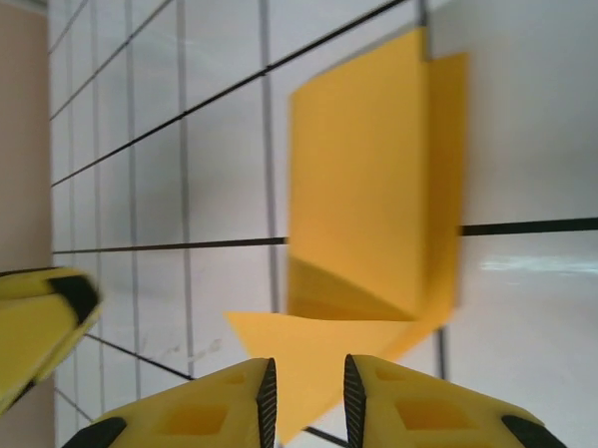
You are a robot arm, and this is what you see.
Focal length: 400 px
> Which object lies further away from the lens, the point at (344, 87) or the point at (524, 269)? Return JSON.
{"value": "point at (344, 87)"}
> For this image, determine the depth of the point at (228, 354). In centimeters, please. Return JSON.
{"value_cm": 25.9}
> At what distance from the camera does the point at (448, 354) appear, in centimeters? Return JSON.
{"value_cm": 15.2}
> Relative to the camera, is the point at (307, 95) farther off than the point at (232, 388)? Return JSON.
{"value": true}
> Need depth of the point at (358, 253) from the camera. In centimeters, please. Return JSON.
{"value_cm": 18.2}
